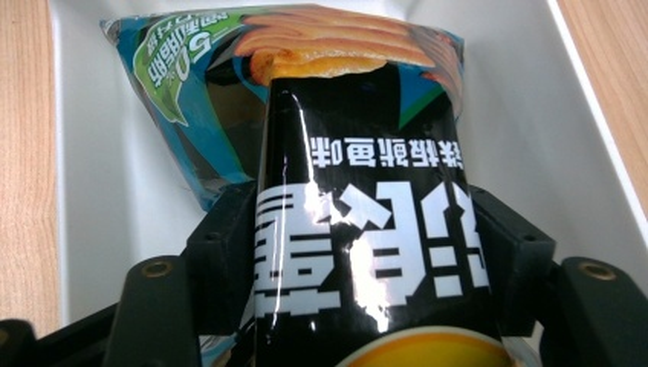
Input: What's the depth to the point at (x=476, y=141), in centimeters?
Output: 18.1 centimeters.
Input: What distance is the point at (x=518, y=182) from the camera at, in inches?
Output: 6.3 inches.
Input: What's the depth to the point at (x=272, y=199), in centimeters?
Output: 7.2 centimeters.
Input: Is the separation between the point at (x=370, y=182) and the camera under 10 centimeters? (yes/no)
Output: Yes.
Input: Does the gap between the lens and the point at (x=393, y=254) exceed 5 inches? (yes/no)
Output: No.
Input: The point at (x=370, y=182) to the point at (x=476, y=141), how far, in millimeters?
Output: 132 millimeters.
